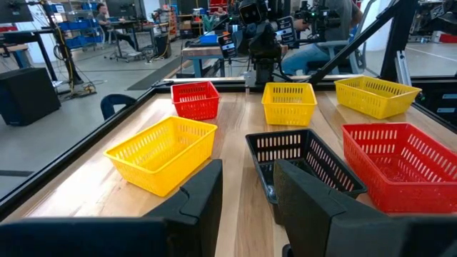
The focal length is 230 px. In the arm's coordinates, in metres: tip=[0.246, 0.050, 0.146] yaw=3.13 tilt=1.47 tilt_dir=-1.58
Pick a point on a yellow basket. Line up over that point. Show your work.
Yellow basket: at (159, 156)
Where the gripper would land: below the image
Gap right in the image ≈ -0.152 m
Gap up in the image ≈ 0.276 m
Image right, in the arm's axes = (cos(yaw), sin(yaw)) = (cos(3.13), sin(3.13)) = (-1.000, 0.012)
Image up, in the arm's axes = (-sin(yaw), cos(yaw)) = (-0.012, -1.000)
Move = gap right · image right + gap up · image up = -0.152 · (-1.000, 0.012) + 0.276 · (-0.012, -1.000) = (0.149, -0.278) m
Target = tip + move = (0.246, 0.050) + (0.149, -0.278) = (0.395, -0.228) m
Length of the move = √(0.149² + (-0.278)²) = 0.315 m
Lined up to begin with (within 0.02 m)? 0.315 ≥ 0.02, so no
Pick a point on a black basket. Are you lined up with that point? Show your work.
Black basket: at (294, 145)
Where the gripper would land: below the image
Gap right in the image ≈ 0.090 m
Gap up in the image ≈ 0.254 m
Image right, in the arm's axes = (cos(yaw), sin(yaw)) = (cos(3.13), sin(3.13)) = (-1.000, 0.012)
Image up, in the arm's axes = (-sin(yaw), cos(yaw)) = (-0.012, -1.000)
Move = gap right · image right + gap up · image up = 0.090 · (-1.000, 0.012) + 0.254 · (-0.012, -1.000) = (-0.093, -0.253) m
Target = tip + move = (0.246, 0.050) + (-0.093, -0.253) = (0.153, -0.203) m
Length of the move = √((-0.093)² + (-0.253)²) = 0.270 m
Lined up (within 0.02 m)? 0.270 ≥ 0.02, so no
